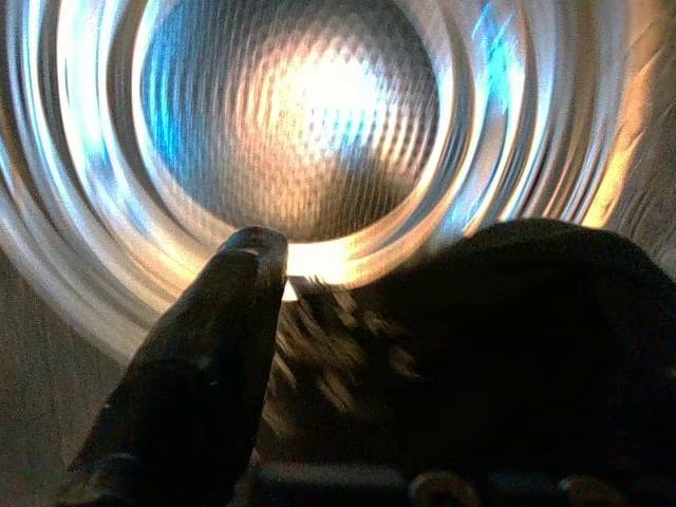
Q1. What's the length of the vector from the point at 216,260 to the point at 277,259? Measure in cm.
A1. 1.3

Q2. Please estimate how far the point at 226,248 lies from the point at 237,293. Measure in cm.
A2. 2.6

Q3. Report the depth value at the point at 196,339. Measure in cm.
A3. 5.5

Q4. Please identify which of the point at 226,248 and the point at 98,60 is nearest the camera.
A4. point at 226,248

